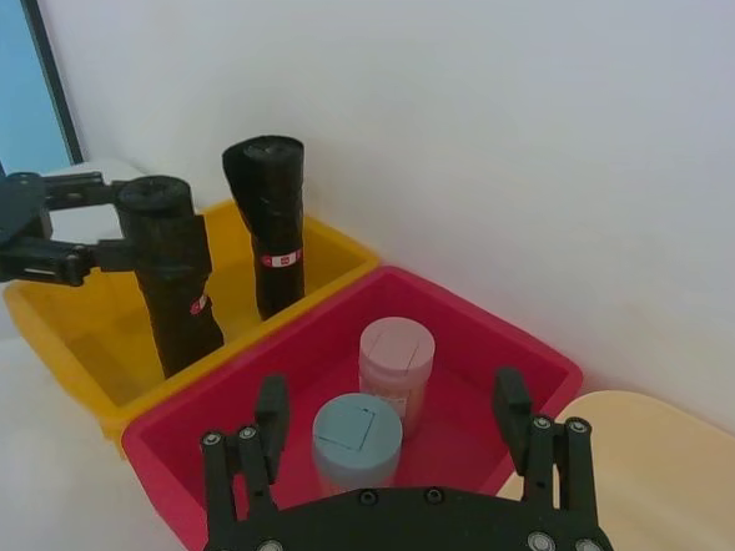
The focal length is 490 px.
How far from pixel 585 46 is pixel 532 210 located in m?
0.101

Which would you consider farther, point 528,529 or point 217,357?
point 217,357

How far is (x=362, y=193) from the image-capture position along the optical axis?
0.417 m

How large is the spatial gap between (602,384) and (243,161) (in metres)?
0.295

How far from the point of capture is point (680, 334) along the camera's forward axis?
284mm

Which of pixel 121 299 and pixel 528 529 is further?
pixel 121 299

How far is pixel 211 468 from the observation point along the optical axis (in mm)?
138

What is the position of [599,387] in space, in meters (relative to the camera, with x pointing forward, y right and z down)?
(0.336, 0.161, 0.077)

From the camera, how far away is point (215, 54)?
46.6 cm

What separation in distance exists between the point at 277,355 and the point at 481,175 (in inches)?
7.37

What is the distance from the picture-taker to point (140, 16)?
0.524 m

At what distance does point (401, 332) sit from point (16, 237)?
23.1 cm

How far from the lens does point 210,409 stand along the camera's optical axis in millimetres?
310

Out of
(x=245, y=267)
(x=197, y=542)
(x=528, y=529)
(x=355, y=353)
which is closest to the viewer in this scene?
(x=528, y=529)

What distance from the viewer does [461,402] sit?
383 millimetres

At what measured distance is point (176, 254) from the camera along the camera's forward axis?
31.2 centimetres

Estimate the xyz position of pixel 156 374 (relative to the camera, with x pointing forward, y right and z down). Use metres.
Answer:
(0.394, -0.170, 0.080)

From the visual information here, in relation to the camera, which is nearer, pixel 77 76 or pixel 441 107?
pixel 441 107

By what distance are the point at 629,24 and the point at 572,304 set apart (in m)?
0.169

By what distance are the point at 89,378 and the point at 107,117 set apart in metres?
0.518

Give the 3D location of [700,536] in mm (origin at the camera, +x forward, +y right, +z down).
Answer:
(302, 209, 164)

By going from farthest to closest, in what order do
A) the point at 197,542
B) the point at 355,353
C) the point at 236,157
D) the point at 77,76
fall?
the point at 77,76 > the point at 355,353 > the point at 236,157 > the point at 197,542

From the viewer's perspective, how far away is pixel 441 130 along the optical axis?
0.340m
